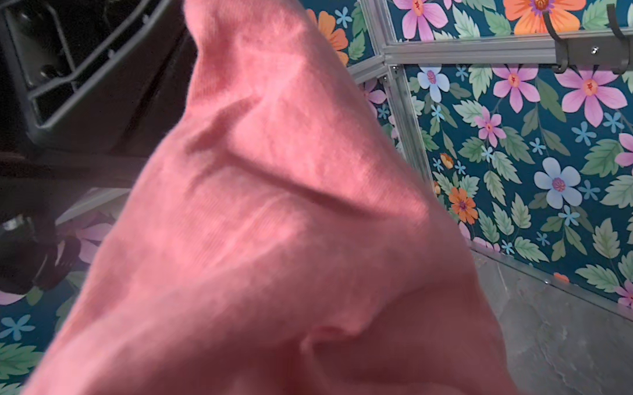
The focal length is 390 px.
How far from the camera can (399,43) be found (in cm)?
73.8

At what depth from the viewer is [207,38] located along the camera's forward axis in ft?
0.396

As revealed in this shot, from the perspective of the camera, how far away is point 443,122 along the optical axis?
747mm

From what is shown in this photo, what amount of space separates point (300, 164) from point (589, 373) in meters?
0.589

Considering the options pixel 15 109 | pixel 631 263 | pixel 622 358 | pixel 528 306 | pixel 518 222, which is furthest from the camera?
pixel 518 222

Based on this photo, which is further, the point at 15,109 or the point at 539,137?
the point at 539,137

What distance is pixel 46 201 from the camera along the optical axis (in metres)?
0.195

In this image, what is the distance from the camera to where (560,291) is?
1.955 ft

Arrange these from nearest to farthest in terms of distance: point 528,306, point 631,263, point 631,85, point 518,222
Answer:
point 631,85 < point 631,263 < point 528,306 < point 518,222

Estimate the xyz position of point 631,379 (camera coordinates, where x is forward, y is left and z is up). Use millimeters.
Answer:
(430, -420, -234)

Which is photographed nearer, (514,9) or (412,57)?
(514,9)

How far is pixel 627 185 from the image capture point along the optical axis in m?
0.455

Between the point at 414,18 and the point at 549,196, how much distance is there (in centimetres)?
37.8

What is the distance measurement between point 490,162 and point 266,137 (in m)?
0.672

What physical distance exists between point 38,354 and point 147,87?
0.655m

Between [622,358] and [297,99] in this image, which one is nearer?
[297,99]

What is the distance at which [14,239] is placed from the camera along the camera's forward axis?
212 mm

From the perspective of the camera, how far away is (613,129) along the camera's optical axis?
0.442 m

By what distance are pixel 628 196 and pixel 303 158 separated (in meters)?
0.573

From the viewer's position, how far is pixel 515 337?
22.37 inches

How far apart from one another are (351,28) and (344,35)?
0.063 ft

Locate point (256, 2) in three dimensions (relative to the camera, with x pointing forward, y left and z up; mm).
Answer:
(118, 14, 50)

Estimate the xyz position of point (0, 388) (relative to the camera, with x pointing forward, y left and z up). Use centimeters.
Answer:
(67.0, 40.8, -24.6)
